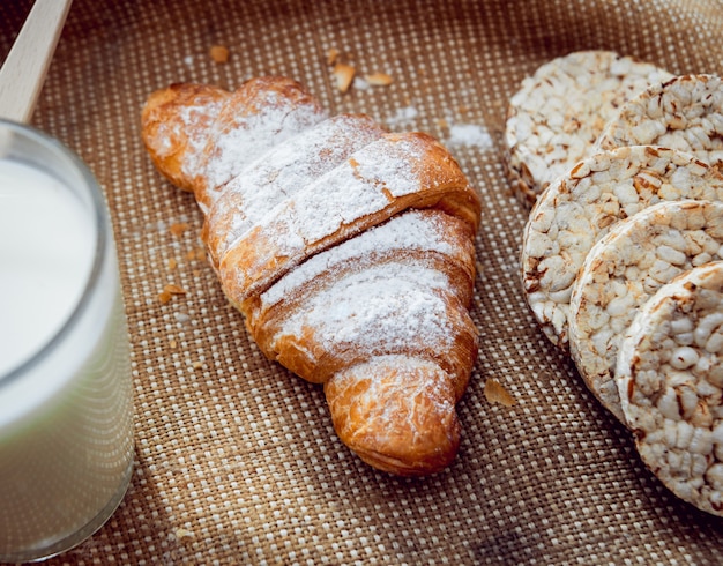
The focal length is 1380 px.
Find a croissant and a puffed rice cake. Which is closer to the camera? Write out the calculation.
Croissant: at (335, 253), depth ≈ 47.3 cm
Puffed rice cake: at (567, 113), depth ≈ 54.1 cm
Comparison: 47.3 < 54.1
Closer to the camera: croissant
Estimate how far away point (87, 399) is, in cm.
40.7
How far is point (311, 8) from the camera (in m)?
0.586
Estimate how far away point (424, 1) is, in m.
0.586
